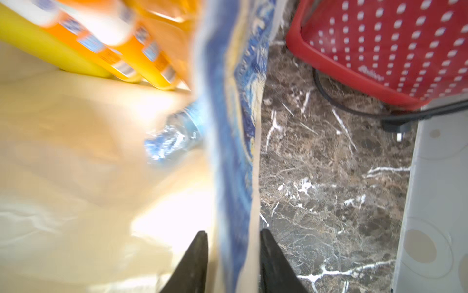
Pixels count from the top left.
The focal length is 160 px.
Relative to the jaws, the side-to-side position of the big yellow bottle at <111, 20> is 9 centimetres to the left.
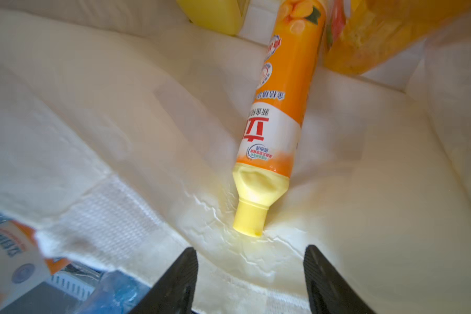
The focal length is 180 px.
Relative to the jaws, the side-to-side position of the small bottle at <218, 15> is 4 centimetres to the left.
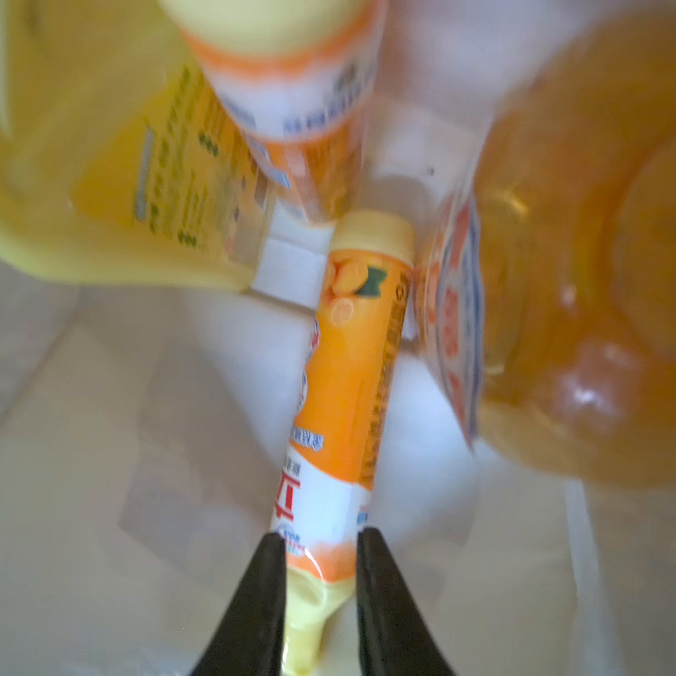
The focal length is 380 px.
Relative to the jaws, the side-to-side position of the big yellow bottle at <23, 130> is 6 centimetres to the left.
